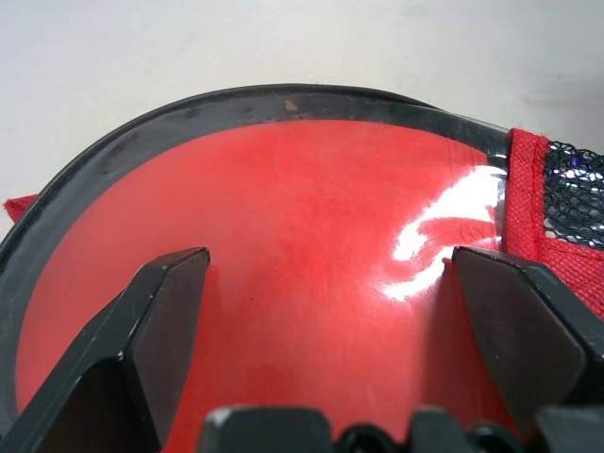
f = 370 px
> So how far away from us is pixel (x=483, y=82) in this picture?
Roughly 167 mm.
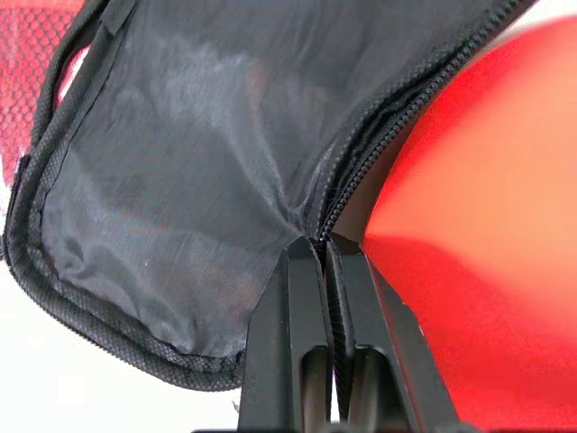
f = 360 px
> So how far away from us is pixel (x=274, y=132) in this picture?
Roughly 111 mm.
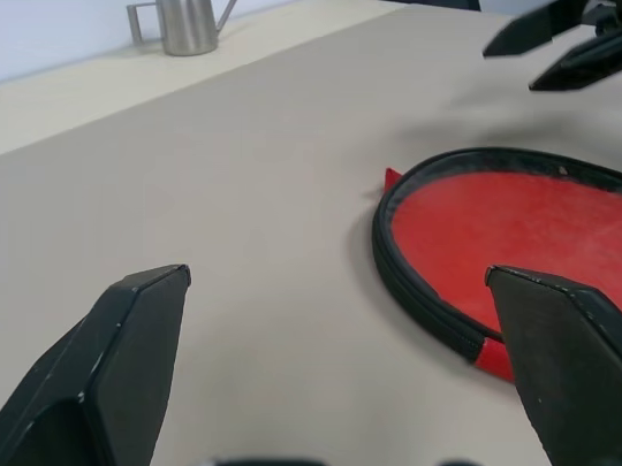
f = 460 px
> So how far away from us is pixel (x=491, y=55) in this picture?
Roughly 342 mm.
